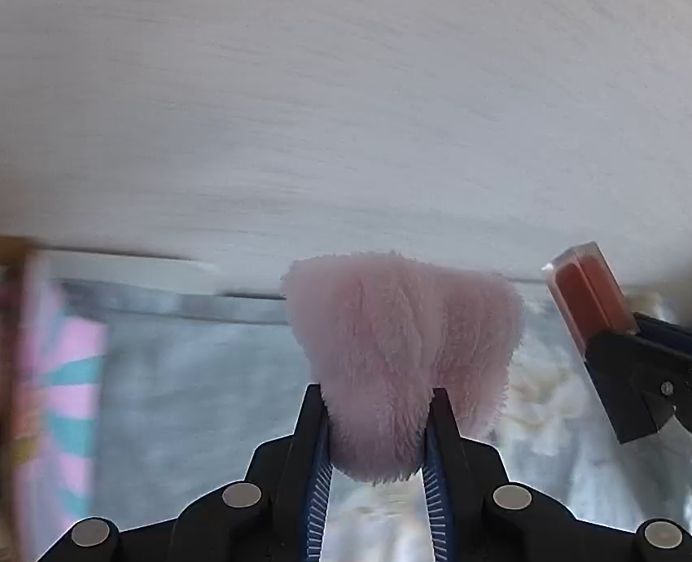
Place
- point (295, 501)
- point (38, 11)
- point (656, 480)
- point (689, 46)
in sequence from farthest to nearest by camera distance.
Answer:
point (656, 480), point (689, 46), point (38, 11), point (295, 501)

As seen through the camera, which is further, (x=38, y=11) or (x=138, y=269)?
(x=138, y=269)

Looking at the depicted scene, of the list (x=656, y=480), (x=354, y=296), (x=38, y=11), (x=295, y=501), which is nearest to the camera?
(x=295, y=501)

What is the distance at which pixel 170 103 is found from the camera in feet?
0.718

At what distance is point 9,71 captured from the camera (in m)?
0.181

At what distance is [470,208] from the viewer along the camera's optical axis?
315 mm

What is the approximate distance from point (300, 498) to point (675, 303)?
0.547 m

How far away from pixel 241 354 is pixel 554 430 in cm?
26.1

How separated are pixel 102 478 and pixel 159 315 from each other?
122 millimetres

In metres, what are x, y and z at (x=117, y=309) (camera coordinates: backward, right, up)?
(-0.333, -0.163, -0.020)

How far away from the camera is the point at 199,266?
331mm

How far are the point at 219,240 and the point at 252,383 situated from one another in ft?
0.328

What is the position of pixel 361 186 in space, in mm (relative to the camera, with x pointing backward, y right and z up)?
(-288, 8, 54)

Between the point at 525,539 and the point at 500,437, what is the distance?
0.325 meters

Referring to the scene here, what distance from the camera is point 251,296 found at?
1.217ft

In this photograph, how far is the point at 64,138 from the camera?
225mm

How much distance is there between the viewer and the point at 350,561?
295 mm

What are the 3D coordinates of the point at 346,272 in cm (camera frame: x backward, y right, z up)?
(-13.0, 0.0, 0.2)

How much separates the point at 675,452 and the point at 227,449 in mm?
396

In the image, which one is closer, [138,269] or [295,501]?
[295,501]

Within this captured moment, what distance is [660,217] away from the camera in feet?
1.105

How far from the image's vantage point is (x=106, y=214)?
0.918 ft

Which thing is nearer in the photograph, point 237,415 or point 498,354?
point 498,354
